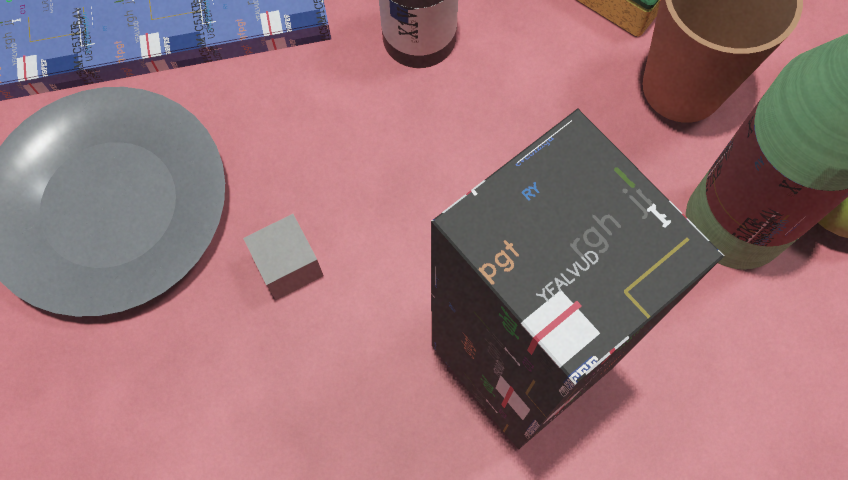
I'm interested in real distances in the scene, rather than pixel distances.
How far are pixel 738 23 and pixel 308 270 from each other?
283mm

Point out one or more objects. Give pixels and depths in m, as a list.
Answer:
- cup (704, 67): 0.454 m
- cube (283, 256): 0.467 m

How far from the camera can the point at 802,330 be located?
0.482 meters

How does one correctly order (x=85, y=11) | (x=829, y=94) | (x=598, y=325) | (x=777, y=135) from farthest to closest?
(x=85, y=11), (x=777, y=135), (x=829, y=94), (x=598, y=325)

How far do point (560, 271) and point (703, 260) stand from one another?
48 mm

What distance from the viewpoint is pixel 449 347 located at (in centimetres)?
43.4

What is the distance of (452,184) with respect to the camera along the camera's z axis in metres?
0.514

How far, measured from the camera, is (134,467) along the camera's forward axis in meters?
0.460

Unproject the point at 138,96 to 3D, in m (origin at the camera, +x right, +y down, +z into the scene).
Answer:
(-0.171, -0.086, 0.519)

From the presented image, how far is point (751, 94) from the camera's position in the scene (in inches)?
20.95

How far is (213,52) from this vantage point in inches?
21.04

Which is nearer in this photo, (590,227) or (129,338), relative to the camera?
(590,227)

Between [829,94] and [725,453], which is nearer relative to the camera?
[829,94]

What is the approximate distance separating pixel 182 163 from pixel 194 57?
0.238ft

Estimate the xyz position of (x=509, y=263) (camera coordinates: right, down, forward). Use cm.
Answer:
(2.9, 0.8, 29.2)

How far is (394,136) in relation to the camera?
52.5 cm

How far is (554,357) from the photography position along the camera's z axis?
0.281 meters

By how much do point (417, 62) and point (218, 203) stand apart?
14.9 cm
